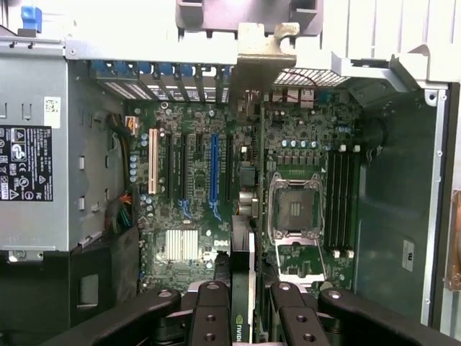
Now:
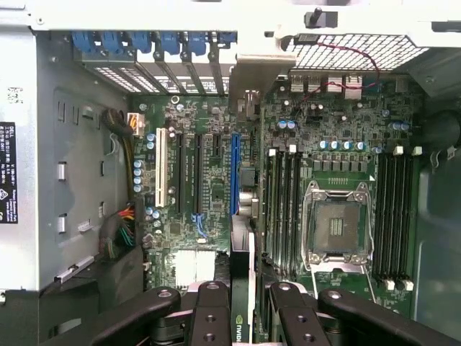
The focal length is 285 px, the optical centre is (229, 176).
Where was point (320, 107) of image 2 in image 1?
[282, 113]
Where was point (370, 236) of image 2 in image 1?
[322, 216]
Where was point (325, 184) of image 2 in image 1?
[286, 175]
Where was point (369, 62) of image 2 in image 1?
[317, 80]
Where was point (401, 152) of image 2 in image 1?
[344, 149]
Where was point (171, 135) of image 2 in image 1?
[162, 134]
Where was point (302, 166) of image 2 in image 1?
[268, 160]
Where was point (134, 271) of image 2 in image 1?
[132, 245]
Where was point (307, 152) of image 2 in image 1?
[272, 149]
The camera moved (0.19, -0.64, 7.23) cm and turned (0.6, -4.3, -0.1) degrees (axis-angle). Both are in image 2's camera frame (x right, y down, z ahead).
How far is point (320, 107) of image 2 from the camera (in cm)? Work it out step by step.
Same point in image 1: (282, 113)
Lens distortion: small
Without the rotation = (282, 113) rotated by (-0.6, 4.3, 0.1) degrees = (304, 115)
Disparity in x = 304 − 320 = -16 px
Pixels from centre = 304 − 229 = 75 px
Depth = (focal length × move right − pixels from centre × move ahead) ÷ disparity = (285 × 0.19 − 75 × 7.23) ÷ (-16) = (54.15 − 542.25) ÷ (-16) = -488.1 ÷ (-16) = 30.5 cm
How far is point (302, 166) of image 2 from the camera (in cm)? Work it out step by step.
Same point in image 1: (268, 160)
Lens distortion: small
Without the rotation = (268, 160) rotated by (-0.6, 4.3, 0.1) degrees = (290, 163)
Disparity in x = 290 − 302 = -12 px
Pixels from centre = 290 − 229 = 61 px
Depth = (focal length × move right − pixels from centre × move ahead) ÷ disparity = (285 × 0.19 − 61 × 7.23) ÷ (-12) = (54.15 − 441.03) ÷ (-12) = -386.88 ÷ (-12) = 32.2 cm
